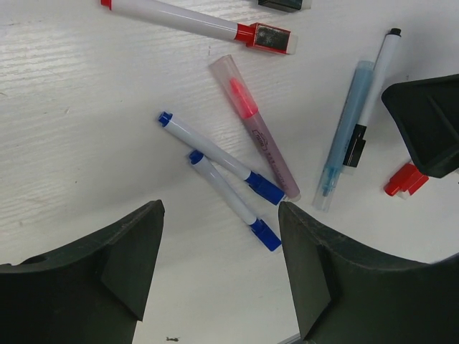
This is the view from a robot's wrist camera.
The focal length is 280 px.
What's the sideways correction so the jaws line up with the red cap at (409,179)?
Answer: Maybe 16.7 centimetres to the right.
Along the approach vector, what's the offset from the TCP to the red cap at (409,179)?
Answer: Close to 7.4 centimetres.
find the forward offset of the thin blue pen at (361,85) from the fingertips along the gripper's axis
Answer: About 9.6 centimetres.
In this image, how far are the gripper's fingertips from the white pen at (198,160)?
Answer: Around 4.3 centimetres, I'd say.
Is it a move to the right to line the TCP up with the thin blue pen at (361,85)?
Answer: yep
